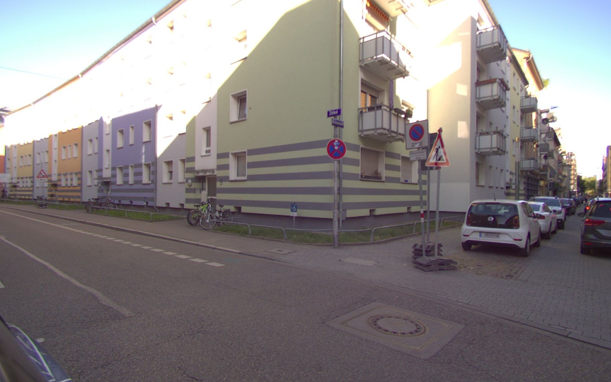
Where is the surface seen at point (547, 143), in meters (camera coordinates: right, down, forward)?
(38.56, -7.44, 53.21)

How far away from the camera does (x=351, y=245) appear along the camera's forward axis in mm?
9663

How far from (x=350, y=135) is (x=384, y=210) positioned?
4048mm

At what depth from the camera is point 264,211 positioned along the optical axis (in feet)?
45.9

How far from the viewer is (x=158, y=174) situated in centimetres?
2045

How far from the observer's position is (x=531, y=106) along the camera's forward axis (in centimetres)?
3002

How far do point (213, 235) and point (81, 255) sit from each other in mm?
4794

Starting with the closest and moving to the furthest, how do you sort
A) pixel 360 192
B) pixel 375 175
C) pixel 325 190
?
pixel 325 190
pixel 360 192
pixel 375 175

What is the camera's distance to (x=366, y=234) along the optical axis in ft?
39.3

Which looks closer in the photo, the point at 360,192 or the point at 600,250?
the point at 600,250

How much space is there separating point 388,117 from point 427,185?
751cm

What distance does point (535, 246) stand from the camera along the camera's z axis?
839 cm

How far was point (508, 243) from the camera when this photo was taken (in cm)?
864

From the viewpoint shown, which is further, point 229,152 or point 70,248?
point 229,152

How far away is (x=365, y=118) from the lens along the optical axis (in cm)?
1298

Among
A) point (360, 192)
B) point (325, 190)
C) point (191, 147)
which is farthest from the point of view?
point (191, 147)

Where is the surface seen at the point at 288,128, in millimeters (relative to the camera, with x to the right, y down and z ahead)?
(-692, -2445, 13171)

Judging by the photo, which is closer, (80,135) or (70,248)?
(70,248)

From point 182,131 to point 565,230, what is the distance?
828 inches

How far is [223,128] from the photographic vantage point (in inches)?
632

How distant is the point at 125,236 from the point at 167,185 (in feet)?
25.4

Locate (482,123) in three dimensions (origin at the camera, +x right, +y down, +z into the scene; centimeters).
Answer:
(1072, -398, 2016)

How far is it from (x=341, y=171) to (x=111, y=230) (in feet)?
35.4
